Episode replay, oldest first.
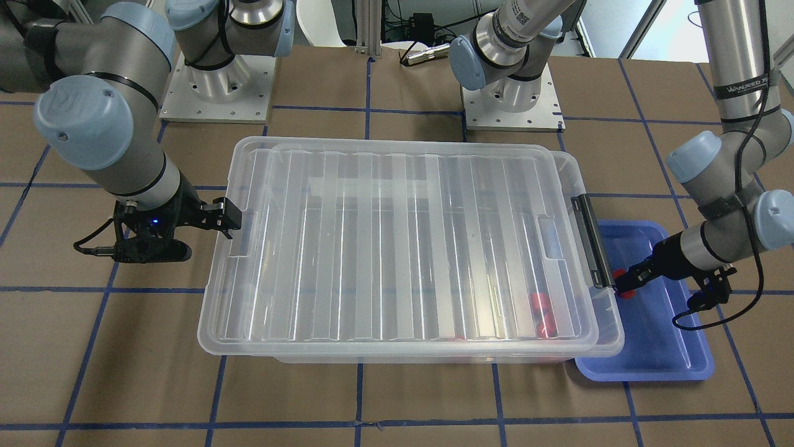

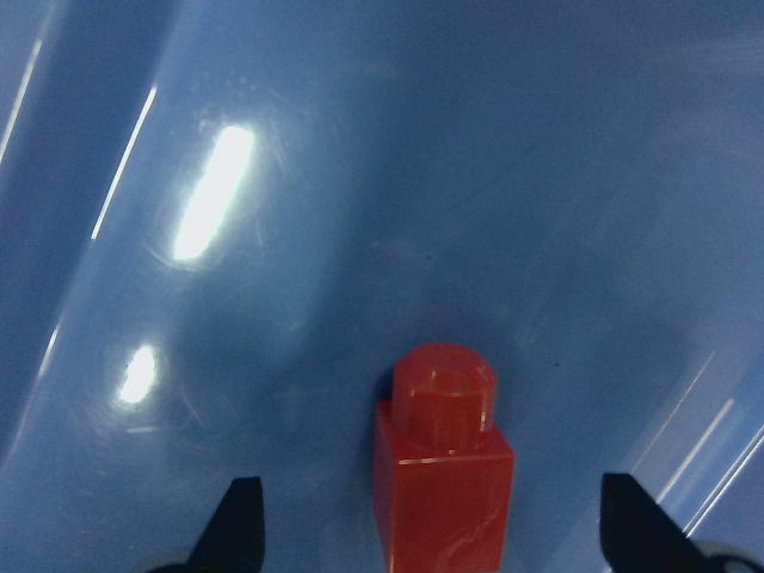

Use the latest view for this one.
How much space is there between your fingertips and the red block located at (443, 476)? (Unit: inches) The gap is 0.8in.
